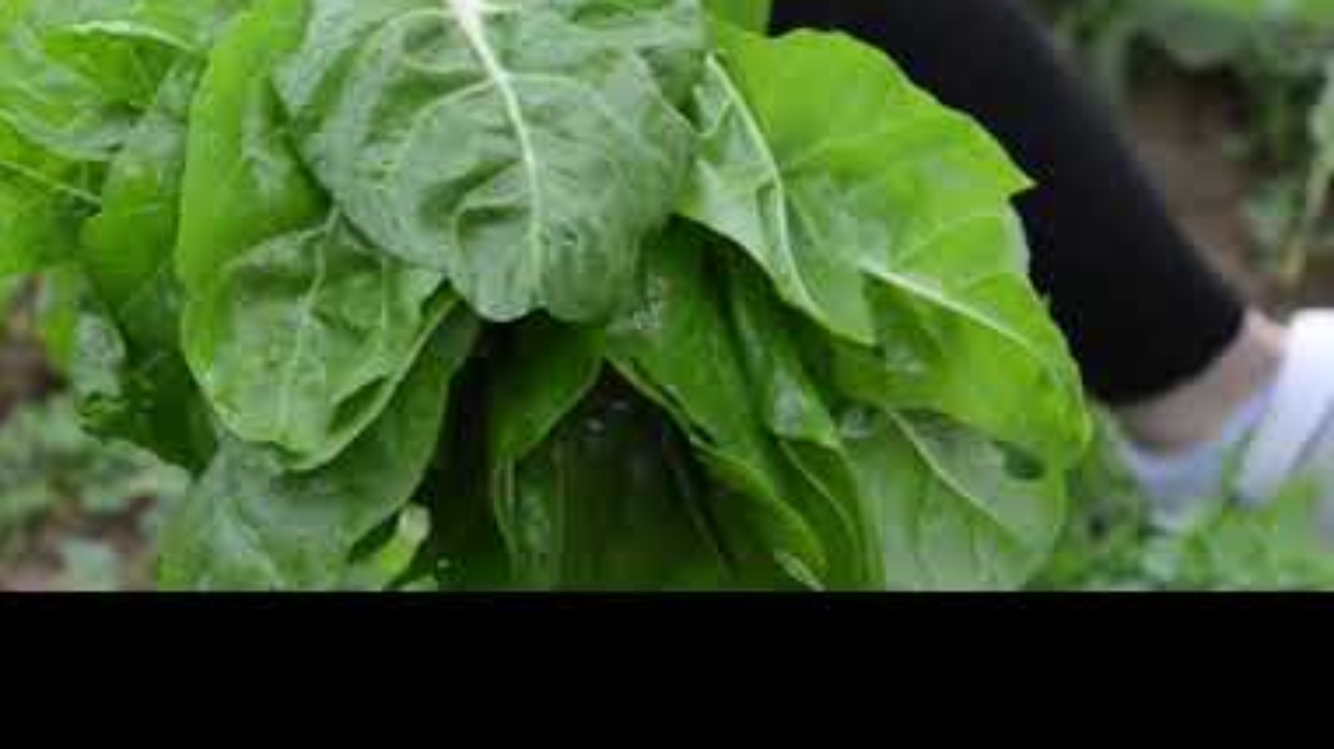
the large green leaf at [285, 267] observed depth: 1.29 m
the swiss chard bunch at [502, 239] observed depth: 1.25 m
the green leafy vegetable at [502, 106] observed depth: 1.28 m
the spot at pixel [744, 243] observed depth: 1.27 m
the spot at pixel [1136, 309] observed depth: 1.95 m
